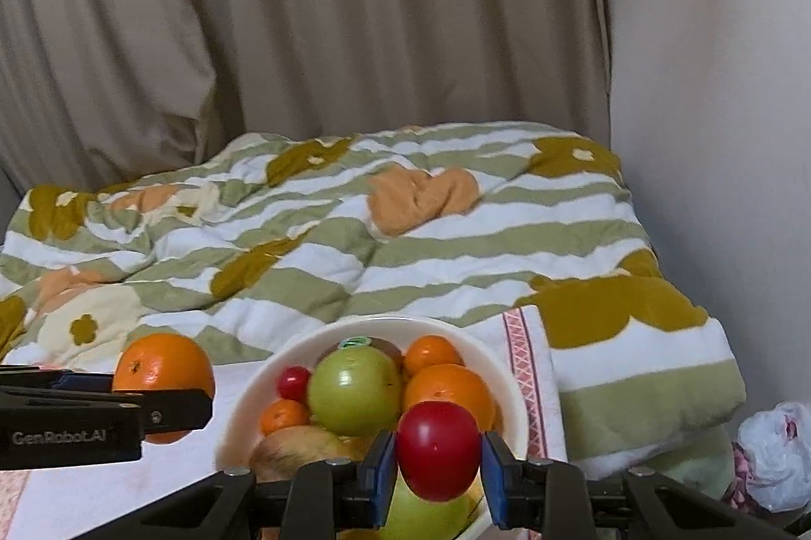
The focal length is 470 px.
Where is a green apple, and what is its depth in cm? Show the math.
Pixel: (355, 392)
Opposite edges: (336, 434), (379, 348)
Apparent size = √((379 − 336)² + (434 − 348)²) = 96 px
Real size ≈ 5.4 cm
Distance from the camera = focal length × real size / apparent size = 470 × 5.4 / 96 = 26.4 cm
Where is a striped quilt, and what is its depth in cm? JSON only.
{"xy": [336, 260], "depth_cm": 73.6}
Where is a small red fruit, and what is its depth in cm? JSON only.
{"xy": [439, 459], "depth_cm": 12.9}
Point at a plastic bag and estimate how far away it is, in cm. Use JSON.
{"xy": [781, 453], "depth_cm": 49.9}
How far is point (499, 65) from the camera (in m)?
1.18
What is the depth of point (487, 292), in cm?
60.3
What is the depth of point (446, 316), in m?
0.59
